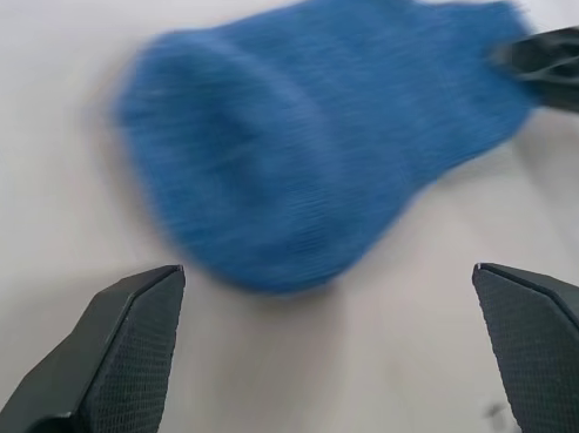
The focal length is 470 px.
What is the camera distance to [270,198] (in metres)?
0.12

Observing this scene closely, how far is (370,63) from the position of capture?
0.552ft

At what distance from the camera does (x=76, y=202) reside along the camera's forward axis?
0.11 metres

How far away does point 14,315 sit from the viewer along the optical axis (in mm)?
94

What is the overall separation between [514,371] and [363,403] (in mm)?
49

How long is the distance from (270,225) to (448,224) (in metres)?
0.07

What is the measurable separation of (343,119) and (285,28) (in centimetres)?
3.9

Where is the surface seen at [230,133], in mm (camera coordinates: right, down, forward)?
(-16, -22, 125)

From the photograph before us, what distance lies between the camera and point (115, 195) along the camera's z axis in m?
0.11

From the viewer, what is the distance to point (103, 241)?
0.11 meters

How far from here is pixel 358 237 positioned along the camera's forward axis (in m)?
0.13

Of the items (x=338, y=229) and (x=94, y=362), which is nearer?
(x=94, y=362)

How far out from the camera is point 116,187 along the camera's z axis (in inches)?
4.47

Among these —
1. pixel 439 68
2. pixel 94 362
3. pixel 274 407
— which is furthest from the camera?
pixel 439 68

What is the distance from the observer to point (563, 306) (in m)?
0.07

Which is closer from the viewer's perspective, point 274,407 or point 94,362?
point 94,362

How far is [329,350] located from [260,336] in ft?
0.07

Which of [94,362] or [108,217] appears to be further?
[108,217]

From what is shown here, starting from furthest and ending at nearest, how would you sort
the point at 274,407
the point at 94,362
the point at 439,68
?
the point at 439,68
the point at 274,407
the point at 94,362

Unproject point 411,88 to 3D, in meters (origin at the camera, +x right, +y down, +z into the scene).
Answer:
(0.045, -0.047, 0.172)

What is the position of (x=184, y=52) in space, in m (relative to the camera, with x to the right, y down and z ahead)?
(-0.029, -0.045, 0.129)

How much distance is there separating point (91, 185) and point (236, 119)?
0.135 feet

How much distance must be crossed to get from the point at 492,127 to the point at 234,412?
0.479 feet
